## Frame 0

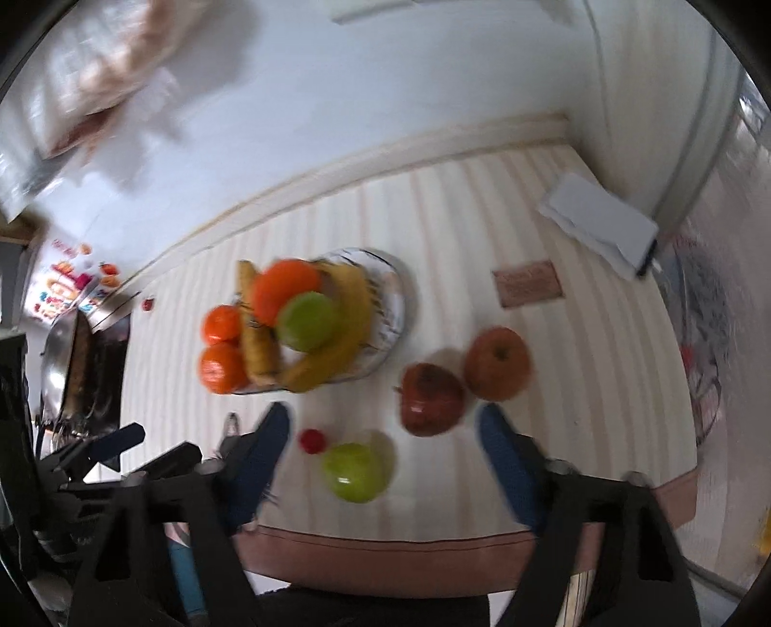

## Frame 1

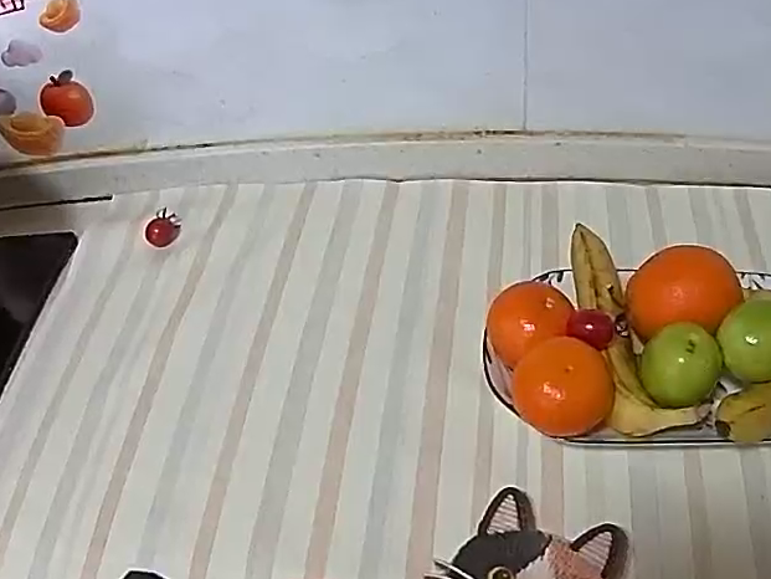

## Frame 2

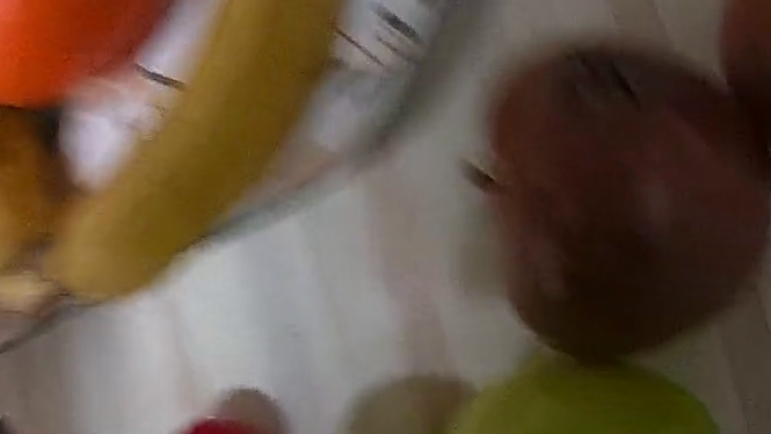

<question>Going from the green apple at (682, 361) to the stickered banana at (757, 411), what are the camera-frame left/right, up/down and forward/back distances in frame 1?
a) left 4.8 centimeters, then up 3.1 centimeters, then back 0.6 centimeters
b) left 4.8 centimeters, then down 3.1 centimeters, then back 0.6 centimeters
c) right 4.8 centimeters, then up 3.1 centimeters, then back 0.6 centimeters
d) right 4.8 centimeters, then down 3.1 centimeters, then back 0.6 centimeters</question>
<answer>d</answer>
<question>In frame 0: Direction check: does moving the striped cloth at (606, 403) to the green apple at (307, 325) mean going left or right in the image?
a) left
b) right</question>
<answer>a</answer>
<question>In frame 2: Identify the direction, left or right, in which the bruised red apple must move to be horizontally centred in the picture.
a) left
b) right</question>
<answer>a</answer>
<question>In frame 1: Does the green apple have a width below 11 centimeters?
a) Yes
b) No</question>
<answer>a</answer>
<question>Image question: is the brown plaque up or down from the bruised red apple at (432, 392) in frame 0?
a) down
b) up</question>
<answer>b</answer>
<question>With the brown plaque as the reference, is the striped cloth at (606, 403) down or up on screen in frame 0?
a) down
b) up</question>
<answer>a</answer>
